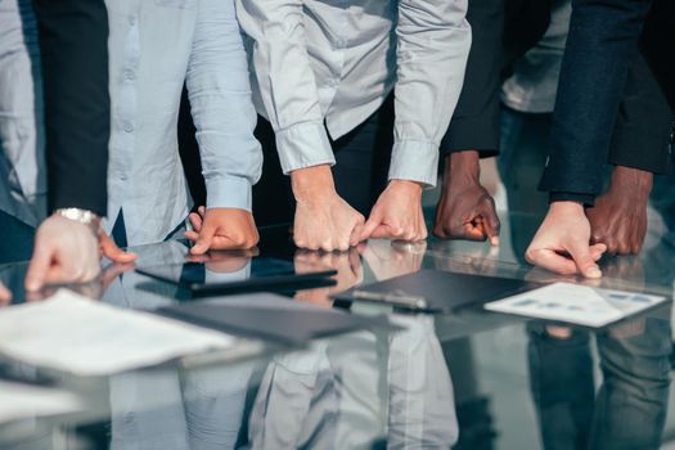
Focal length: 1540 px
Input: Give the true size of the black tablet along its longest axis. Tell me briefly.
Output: Somewhere around 0.25 m.
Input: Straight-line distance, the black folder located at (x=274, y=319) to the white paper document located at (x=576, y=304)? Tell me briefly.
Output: Roughly 0.38 m.
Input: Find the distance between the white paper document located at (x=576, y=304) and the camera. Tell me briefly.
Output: Its depth is about 1.81 m.
